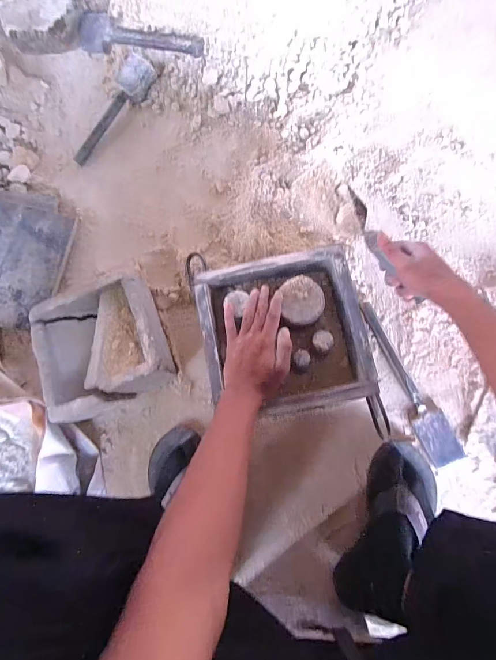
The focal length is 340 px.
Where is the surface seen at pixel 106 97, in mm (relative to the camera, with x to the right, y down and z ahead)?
(-316, -523, 766)

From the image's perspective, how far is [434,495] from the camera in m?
0.55

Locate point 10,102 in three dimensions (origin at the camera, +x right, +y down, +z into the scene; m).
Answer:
(-0.533, -0.511, 0.765)

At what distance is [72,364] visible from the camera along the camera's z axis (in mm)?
603

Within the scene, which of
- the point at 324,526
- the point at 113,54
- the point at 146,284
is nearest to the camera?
the point at 324,526

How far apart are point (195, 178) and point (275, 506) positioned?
0.66 meters

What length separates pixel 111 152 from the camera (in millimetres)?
749

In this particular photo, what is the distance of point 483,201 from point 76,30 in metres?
0.96

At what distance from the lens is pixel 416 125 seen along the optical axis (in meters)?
0.70

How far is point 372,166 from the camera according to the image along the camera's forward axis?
0.69 metres

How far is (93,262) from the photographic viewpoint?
690mm

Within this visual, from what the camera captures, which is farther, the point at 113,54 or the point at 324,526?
the point at 113,54

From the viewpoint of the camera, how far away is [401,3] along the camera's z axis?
29.02 inches

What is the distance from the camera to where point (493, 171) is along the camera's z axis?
676 mm

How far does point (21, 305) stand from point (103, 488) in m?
0.38

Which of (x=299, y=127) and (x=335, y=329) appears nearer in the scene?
(x=335, y=329)

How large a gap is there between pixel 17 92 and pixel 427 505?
3.826 ft

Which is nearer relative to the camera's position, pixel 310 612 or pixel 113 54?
pixel 310 612

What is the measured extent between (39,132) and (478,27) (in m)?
0.97

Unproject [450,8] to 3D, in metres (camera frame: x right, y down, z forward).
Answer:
(0.435, -0.692, 0.734)

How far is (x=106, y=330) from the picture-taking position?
1.885 feet

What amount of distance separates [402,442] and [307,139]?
604 mm

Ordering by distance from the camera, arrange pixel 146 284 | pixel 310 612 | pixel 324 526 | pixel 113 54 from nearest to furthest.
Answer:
pixel 310 612
pixel 324 526
pixel 146 284
pixel 113 54
